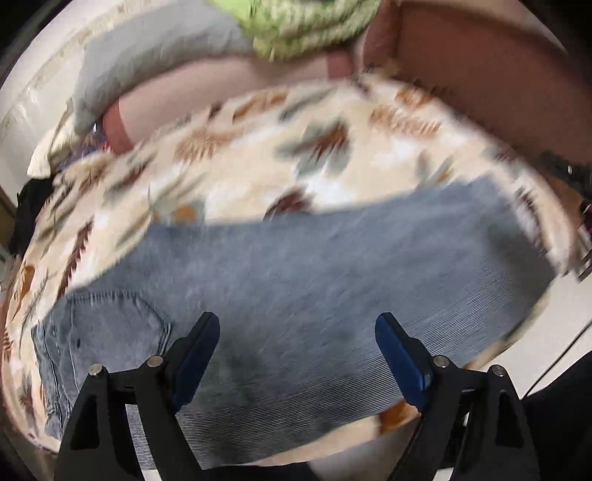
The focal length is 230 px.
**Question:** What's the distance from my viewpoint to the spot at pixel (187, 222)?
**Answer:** 25.5 cm

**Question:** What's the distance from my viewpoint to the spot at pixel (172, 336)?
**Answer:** 16.0 cm

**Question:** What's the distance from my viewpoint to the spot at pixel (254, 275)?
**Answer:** 18.3 cm

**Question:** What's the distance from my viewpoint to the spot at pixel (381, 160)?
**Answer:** 27.2 cm

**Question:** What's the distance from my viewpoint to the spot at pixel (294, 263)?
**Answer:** 18.5 cm

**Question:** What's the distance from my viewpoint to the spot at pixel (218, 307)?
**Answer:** 17.2 cm

